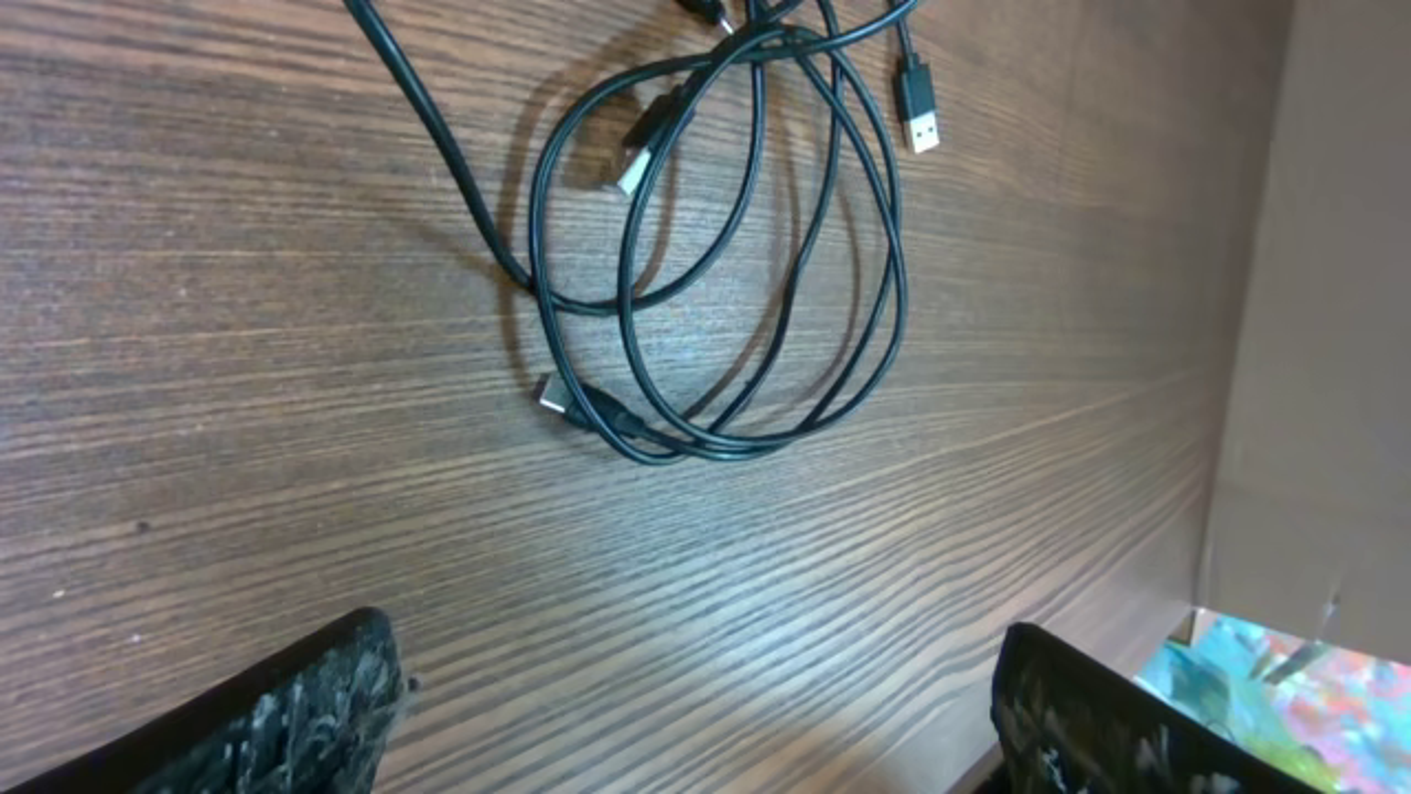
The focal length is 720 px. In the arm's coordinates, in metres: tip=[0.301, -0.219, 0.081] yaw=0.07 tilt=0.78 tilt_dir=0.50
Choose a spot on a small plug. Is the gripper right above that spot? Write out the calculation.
Small plug: at (913, 76)
Going straight down, the gripper lands at: (424, 493)
Error right in the picture ≈ 0.181 m
Error up in the picture ≈ 0.126 m
Picture right, in the arm's axes = (cos(yaw), sin(yaw)) = (cos(0.07), sin(0.07)) = (0.998, 0.070)
Picture up, in the arm's axes = (-sin(yaw), cos(yaw)) = (-0.070, 0.998)
Move = error right * picture right + error up * picture up = 0.181 * (0.998, 0.070) + 0.126 * (-0.070, 0.998) = (0.172, 0.138) m
Target = tip + move = (0.301, -0.219) + (0.172, 0.138) = (0.473, -0.081) m
Length of the move = sqrt(0.172^2 + 0.138^2) = 0.221 m
Lined up (within 0.02 m)? 0.221 >= 0.02, so no
